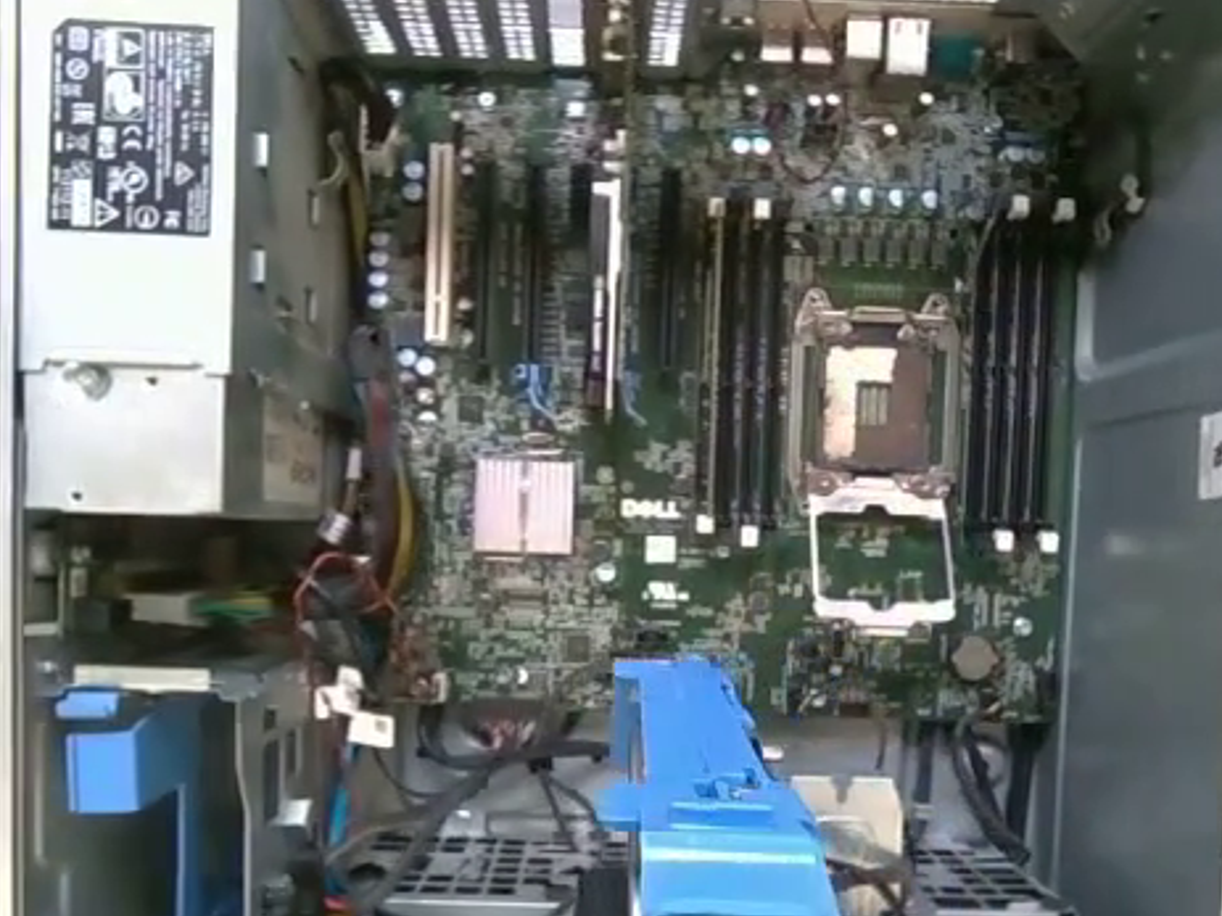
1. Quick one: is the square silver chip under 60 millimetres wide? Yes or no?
yes
